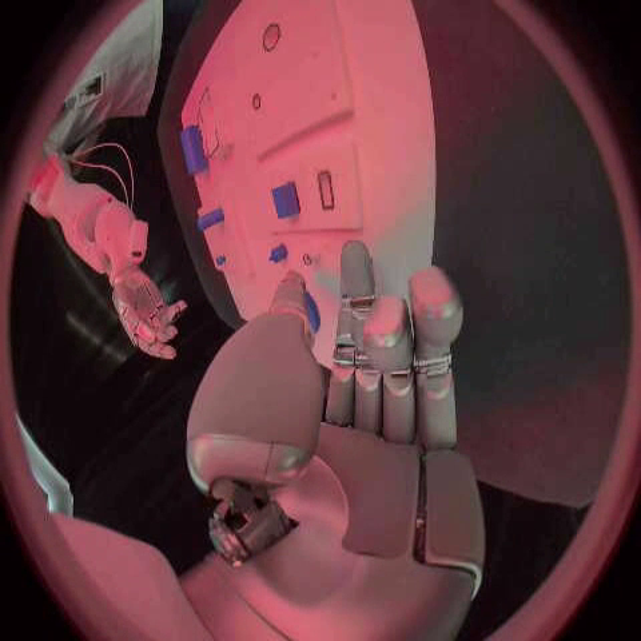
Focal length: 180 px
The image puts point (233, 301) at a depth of 15.5 inches.
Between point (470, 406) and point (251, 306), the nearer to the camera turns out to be point (470, 406).
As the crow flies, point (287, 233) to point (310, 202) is 1.9 inches.
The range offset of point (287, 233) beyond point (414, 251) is 2.4 inches.
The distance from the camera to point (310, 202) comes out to 5.6 inches.
